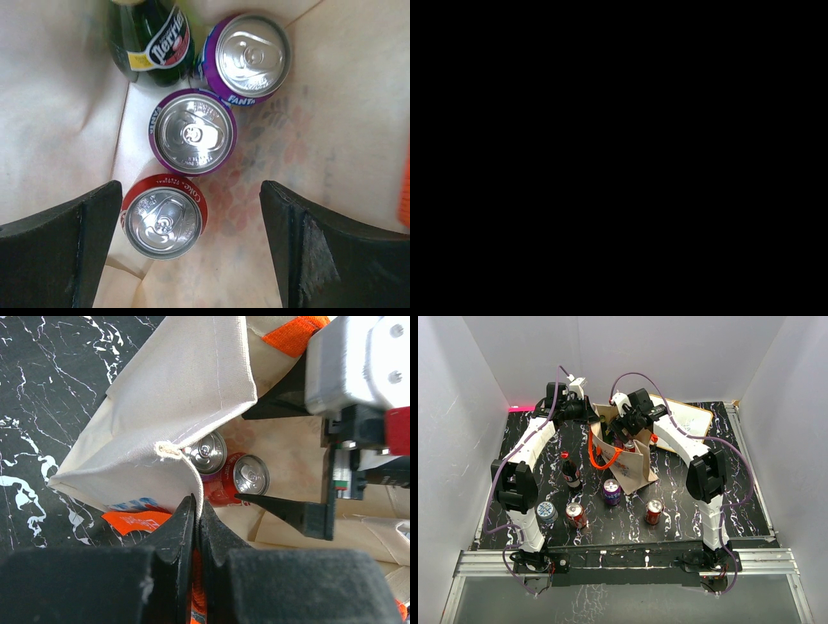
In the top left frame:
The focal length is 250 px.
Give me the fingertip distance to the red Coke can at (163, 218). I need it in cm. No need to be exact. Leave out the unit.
4
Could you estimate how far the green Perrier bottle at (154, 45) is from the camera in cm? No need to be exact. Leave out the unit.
15
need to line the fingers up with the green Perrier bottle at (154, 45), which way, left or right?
left
